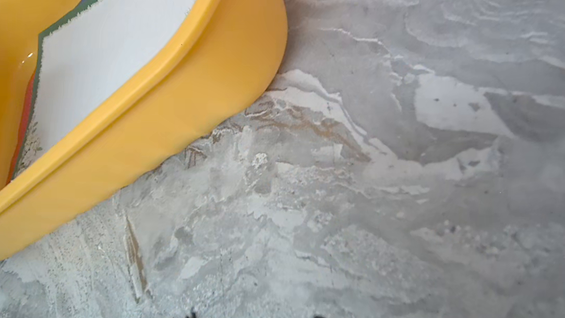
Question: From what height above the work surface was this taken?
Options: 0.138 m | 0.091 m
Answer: 0.138 m

